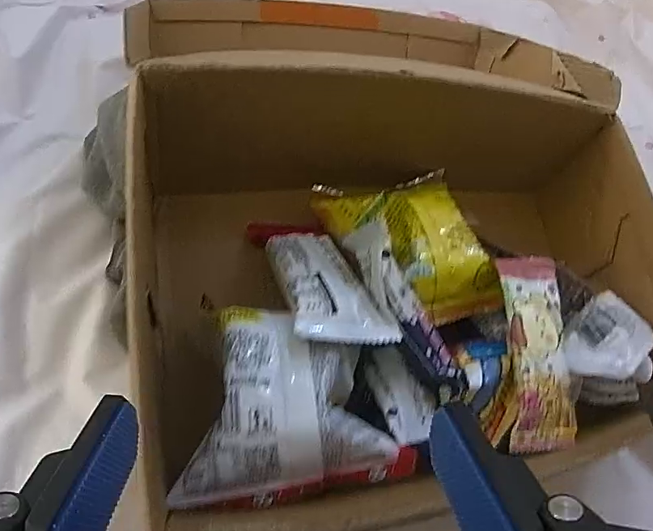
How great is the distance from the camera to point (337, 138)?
0.258 meters

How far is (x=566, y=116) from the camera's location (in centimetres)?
26.4

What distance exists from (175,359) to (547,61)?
0.327 meters

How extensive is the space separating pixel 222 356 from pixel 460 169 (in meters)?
0.197

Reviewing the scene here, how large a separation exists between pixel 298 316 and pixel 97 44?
37.0cm

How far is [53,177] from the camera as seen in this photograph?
0.306 metres

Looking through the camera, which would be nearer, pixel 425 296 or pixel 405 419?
pixel 405 419

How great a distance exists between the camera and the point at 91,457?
0.084 meters

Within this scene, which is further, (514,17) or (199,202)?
(514,17)

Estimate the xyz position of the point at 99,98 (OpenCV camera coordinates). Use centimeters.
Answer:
(-18.5, -14.1, 36.7)

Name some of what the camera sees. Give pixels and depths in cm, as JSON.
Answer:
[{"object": "cardboard box", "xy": [385, 140], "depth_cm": 26.6}, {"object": "large white bag", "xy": [280, 407], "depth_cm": 17.8}, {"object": "yellow bag", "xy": [430, 245], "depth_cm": 23.5}, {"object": "pink cartoon packet", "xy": [535, 350], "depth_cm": 21.3}, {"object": "white pouch", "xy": [608, 334], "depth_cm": 23.3}]

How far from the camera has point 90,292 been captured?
26.9 centimetres

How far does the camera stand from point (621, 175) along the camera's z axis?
0.879ft

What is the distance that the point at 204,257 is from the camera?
0.877 ft

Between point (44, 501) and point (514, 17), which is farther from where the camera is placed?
point (514, 17)

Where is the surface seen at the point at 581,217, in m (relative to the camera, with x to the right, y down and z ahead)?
(0.174, -0.033, 0.307)

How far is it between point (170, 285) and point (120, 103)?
0.456ft

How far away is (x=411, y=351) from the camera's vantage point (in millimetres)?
214
